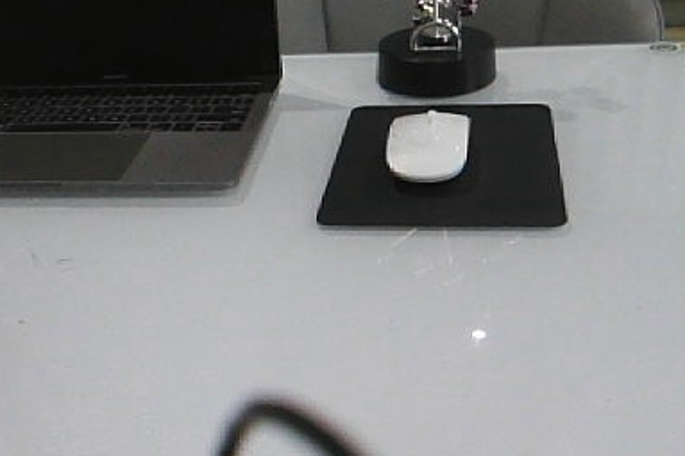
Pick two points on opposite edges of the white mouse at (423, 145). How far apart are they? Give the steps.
Physical size: about 5.6 cm
Opposite edges: (387, 145), (465, 145)
Apparent size = 465 - 387 = 78 px
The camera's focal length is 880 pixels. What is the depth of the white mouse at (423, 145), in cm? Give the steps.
Distance from the camera = focal length * physical size / apparent size = 880 * 5.6 / 78 = 63.2 cm
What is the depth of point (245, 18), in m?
0.768
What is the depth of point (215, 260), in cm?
55.3
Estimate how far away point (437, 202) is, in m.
0.595
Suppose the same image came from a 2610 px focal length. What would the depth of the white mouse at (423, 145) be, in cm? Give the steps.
Distance from the camera = focal length * physical size / apparent size = 2610 * 5.6 / 78 = 187.4 cm
